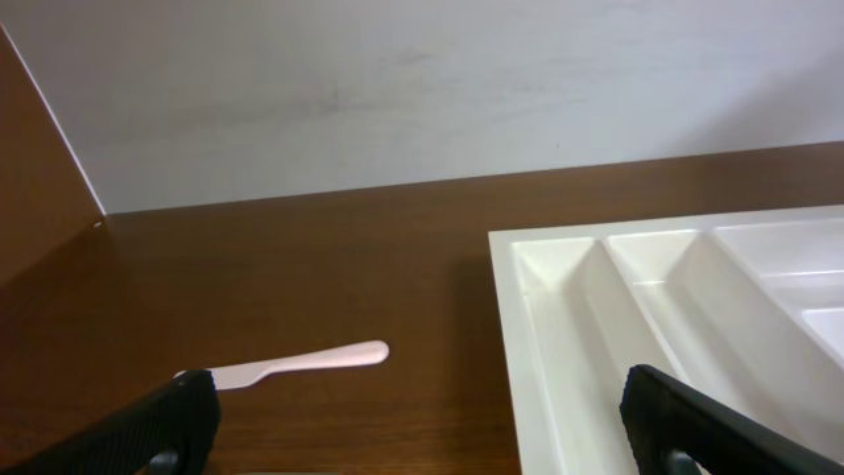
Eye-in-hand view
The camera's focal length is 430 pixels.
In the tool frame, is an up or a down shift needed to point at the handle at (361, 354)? down
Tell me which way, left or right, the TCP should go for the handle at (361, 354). left
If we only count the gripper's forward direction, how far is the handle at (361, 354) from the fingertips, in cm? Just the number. 18.8
